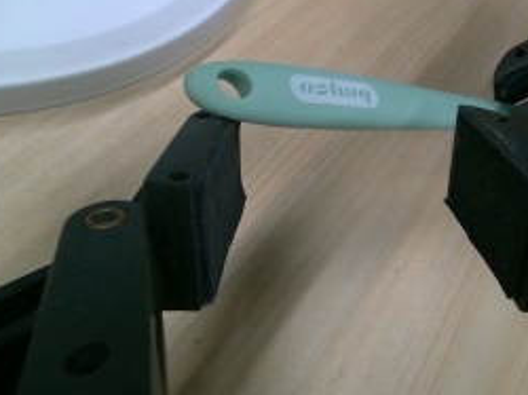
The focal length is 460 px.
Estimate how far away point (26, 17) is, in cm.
12.7
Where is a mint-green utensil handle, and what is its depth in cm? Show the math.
Pixel: (334, 98)
Endpoints: (342, 127), (348, 74)
Size in pixels = √((348 - 342)² + (127 - 74)²) = 53 px
Actual size ≈ 1.2 cm
Depth = focal length · actual size / size in pixels = 460 · 1.2 / 53 = 10.4 cm
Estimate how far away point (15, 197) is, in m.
0.12
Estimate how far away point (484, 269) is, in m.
0.16
